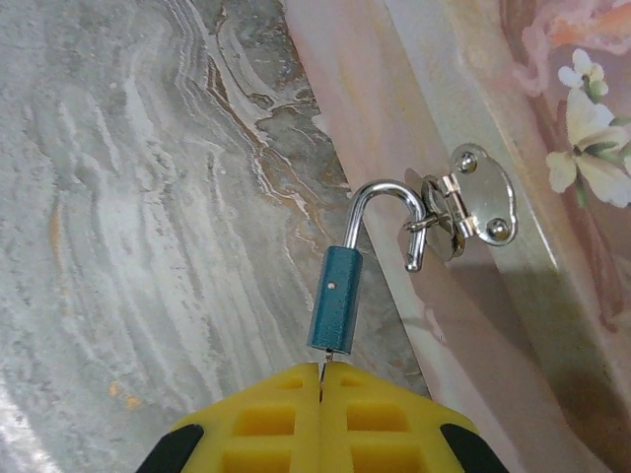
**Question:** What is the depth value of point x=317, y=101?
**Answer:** 162 mm

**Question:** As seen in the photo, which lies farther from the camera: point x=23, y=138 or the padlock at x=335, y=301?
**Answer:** point x=23, y=138

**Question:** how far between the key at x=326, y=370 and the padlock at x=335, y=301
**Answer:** 15 mm

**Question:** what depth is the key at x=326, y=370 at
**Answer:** 85 mm

